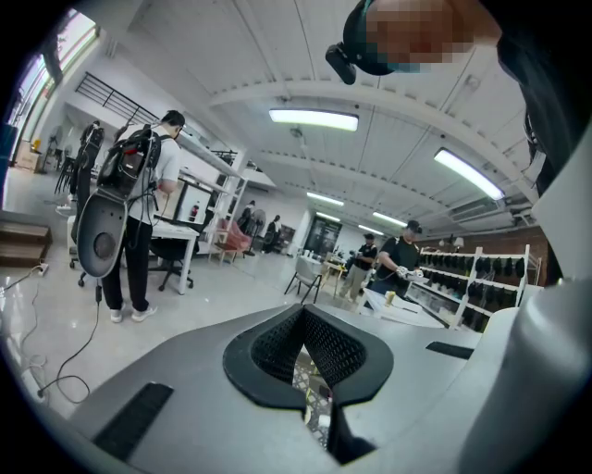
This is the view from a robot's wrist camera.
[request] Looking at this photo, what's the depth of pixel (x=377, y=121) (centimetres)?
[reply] 135.5 centimetres
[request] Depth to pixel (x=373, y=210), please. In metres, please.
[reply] 4.374 metres
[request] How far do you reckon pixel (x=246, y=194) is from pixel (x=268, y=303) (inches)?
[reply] 170.5 inches
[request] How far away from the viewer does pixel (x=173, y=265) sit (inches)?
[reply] 56.2 inches
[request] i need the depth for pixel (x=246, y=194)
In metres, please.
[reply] 5.024 metres
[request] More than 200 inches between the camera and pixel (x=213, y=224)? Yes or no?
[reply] No
